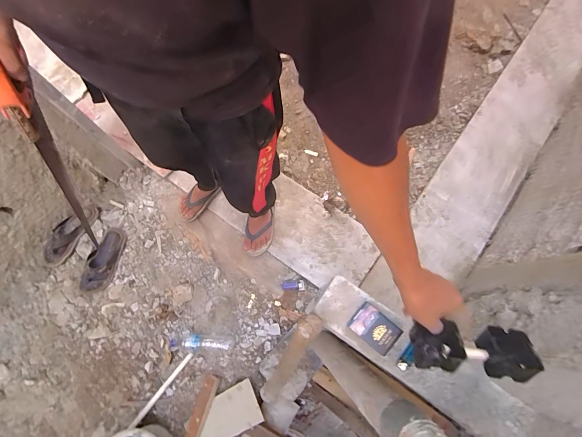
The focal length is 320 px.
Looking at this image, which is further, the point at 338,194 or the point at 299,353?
the point at 338,194

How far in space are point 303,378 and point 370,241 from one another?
0.557 m

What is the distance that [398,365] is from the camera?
1.996 ft

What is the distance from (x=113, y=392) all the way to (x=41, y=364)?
0.946 feet

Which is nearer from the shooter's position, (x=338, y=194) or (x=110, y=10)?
(x=110, y=10)

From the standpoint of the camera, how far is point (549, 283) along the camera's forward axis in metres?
0.765

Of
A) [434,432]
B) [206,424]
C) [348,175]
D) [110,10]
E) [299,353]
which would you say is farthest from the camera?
[206,424]

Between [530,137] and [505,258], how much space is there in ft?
1.965

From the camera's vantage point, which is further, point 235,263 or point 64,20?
point 235,263

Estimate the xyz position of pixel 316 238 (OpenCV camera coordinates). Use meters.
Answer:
(0.099, 0.078, 1.257)

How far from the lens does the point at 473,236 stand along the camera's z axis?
122.4cm

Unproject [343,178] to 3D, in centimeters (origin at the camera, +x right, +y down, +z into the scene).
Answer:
(6.7, -5.1, 41.6)

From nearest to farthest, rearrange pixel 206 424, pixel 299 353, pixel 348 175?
pixel 348 175
pixel 299 353
pixel 206 424

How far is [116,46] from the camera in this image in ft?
0.814

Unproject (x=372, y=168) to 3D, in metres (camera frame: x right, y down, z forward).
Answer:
(0.102, -0.062, 0.403)

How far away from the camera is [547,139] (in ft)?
4.240

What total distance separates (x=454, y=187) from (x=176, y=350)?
1256mm

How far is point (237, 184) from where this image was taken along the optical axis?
0.773m

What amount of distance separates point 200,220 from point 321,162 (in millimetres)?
561

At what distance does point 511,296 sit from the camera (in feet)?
2.837

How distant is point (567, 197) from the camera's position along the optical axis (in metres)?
0.949

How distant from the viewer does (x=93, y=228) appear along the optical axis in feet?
4.169

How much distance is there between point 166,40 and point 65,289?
1348mm
